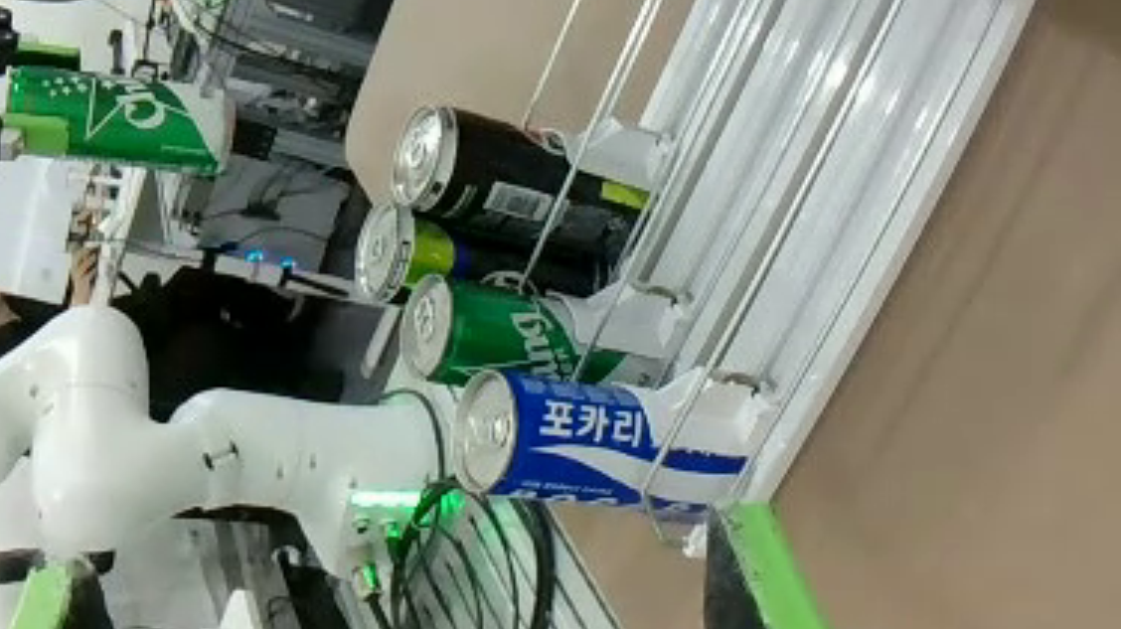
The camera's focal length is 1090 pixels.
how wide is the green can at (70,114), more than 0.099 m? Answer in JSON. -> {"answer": false}
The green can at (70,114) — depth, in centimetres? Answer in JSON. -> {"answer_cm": 56.8}
